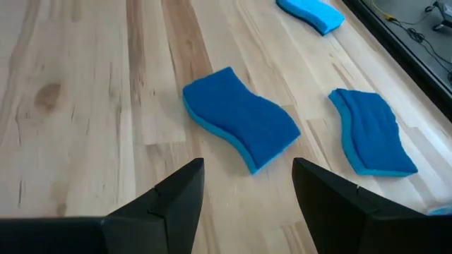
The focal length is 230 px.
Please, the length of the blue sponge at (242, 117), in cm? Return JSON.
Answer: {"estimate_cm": 10.5}
